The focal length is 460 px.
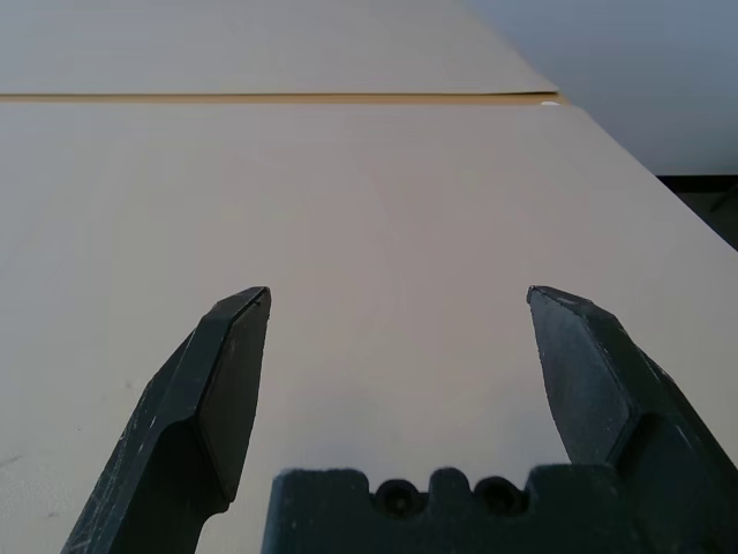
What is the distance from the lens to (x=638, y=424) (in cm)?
7.6

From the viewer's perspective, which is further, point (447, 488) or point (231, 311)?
point (231, 311)

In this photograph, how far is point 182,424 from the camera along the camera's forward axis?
7.7 centimetres

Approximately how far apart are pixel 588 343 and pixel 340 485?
6.1 cm

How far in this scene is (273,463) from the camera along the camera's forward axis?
16.2cm

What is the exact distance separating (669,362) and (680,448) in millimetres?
159

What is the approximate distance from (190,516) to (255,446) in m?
0.087

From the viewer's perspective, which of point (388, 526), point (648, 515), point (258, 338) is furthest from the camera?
point (258, 338)

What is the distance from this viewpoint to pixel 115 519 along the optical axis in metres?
0.062

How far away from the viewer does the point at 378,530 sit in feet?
0.180

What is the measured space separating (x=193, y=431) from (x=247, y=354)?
3.0cm

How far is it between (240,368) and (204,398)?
0.79 inches

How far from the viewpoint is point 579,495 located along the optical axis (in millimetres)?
59

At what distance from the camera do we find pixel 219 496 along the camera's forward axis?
8.9 centimetres

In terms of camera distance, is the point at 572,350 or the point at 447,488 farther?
the point at 572,350

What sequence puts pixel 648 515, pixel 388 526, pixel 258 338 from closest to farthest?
pixel 388 526
pixel 648 515
pixel 258 338

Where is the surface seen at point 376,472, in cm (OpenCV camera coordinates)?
(0.5, 7.0, 16.1)

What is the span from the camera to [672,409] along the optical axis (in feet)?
0.245

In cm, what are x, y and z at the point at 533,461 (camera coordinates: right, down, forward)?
(6.3, 6.8, 16.7)

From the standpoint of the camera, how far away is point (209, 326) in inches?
3.91

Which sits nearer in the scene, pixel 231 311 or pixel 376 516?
pixel 376 516

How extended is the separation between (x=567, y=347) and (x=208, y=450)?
7.9 centimetres

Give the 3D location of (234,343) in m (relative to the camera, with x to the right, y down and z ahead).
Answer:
(-0.028, 0.014, 0.099)
